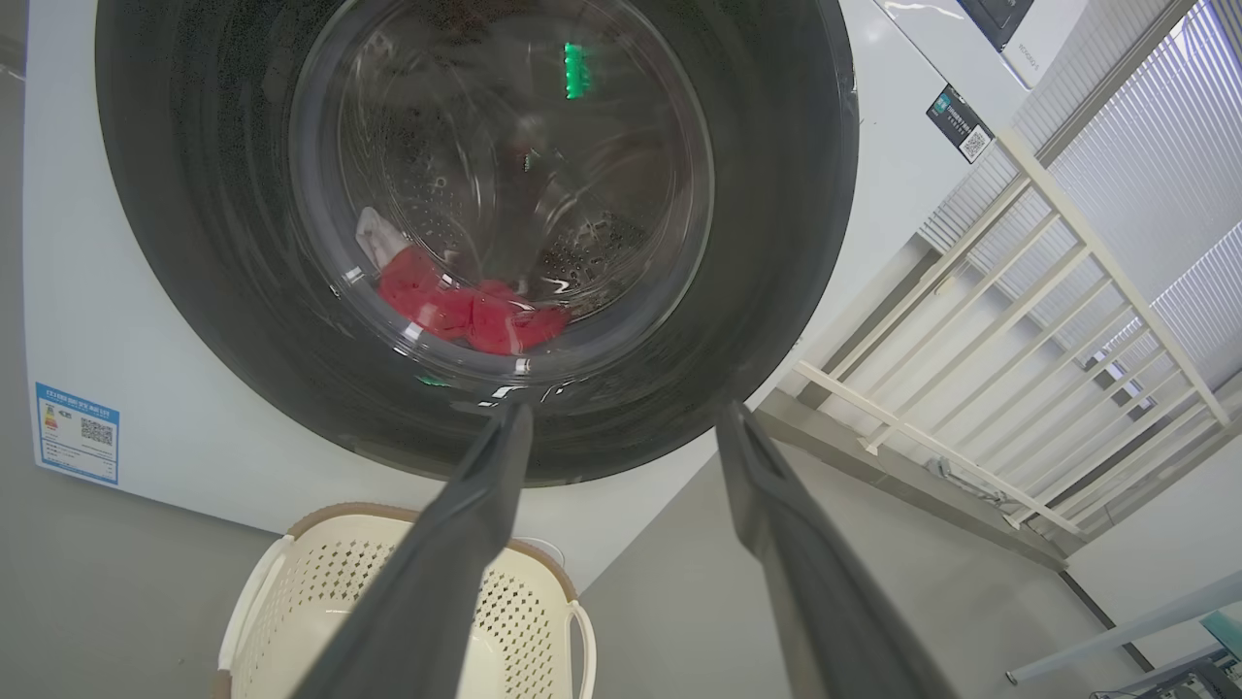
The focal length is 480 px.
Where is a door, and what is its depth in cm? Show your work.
Location: (776, 243)
Edge pixels: (139, 243), (841, 243)
Size in the image = 841 - 139 = 702 px
Real size ≈ 45.4 cm
Depth = focal length · real size / size in the image = 480 · 45.4 / 702 = 31.0 cm
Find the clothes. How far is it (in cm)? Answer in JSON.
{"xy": [455, 311], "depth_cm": 41.3}
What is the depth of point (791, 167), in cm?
30.3
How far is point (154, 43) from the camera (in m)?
0.229
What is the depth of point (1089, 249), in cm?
135.5
